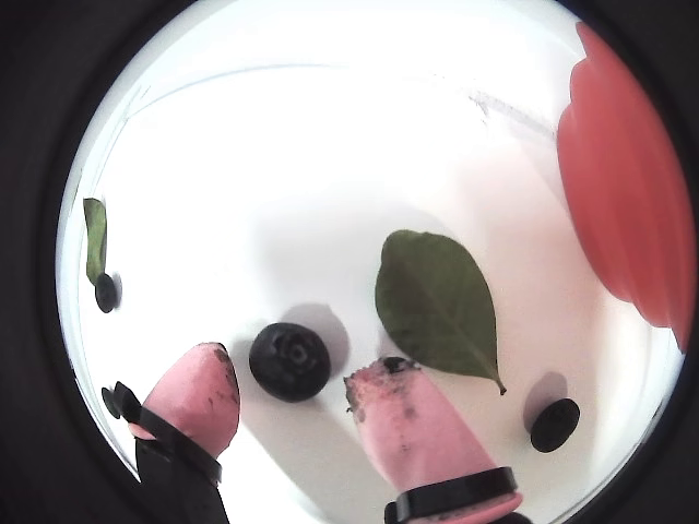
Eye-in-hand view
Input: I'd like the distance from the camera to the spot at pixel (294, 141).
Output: 14.2 cm
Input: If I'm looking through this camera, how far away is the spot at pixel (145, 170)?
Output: 14.5 cm
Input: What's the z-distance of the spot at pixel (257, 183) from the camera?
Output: 14.2 cm
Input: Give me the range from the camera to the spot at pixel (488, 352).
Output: 13.8 cm
